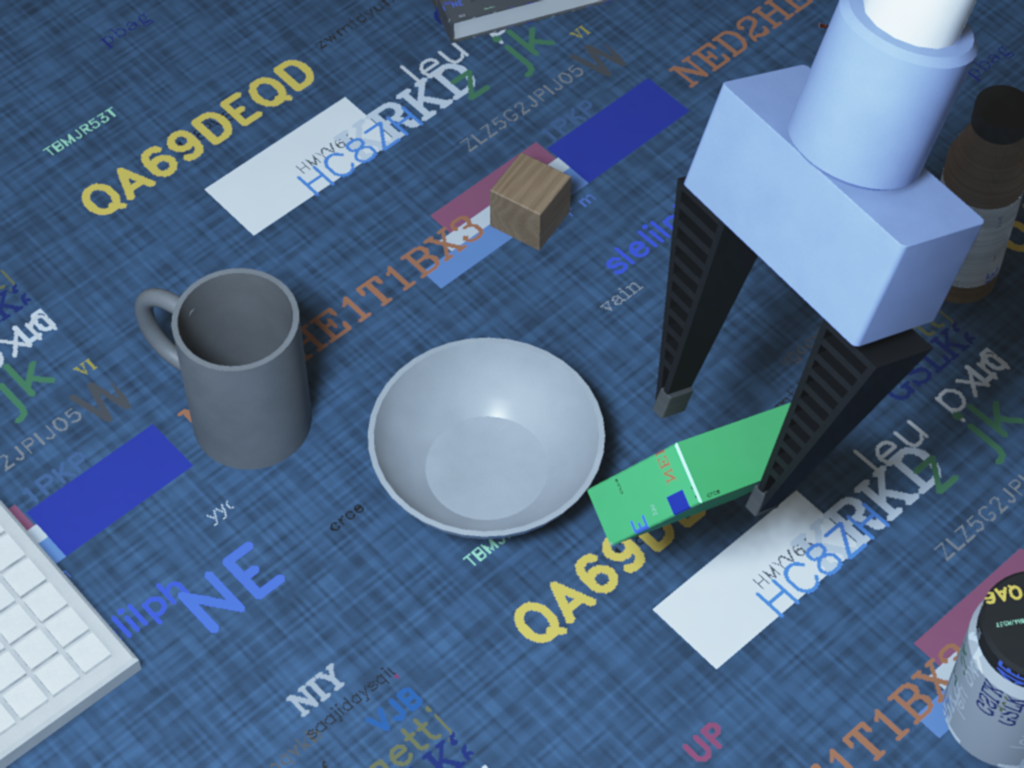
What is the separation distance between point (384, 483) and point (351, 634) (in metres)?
0.079

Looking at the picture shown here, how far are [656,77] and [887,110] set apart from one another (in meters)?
0.476

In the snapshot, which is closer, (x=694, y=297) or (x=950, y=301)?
(x=694, y=297)

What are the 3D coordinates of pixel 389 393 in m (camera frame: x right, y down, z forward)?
(-0.065, 0.005, 1.175)

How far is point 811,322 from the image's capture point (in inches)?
49.01

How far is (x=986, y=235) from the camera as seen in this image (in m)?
1.201

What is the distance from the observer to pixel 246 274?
1.147 meters

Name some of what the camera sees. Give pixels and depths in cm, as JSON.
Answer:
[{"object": "mug", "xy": [236, 333], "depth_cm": 119.0}, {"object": "bottle", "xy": [988, 184], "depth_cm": 116.8}]

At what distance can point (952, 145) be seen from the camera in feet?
3.884

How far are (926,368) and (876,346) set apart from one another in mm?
301

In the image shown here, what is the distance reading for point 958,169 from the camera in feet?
3.853

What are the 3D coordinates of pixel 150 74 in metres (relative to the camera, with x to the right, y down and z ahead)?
(-0.221, -0.189, 1.349)

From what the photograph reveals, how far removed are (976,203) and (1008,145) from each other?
0.132ft

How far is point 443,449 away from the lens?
119.1cm

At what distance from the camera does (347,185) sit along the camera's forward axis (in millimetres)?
1300

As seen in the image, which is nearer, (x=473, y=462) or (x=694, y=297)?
(x=694, y=297)

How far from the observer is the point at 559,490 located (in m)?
1.168

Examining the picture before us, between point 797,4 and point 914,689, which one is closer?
point 914,689
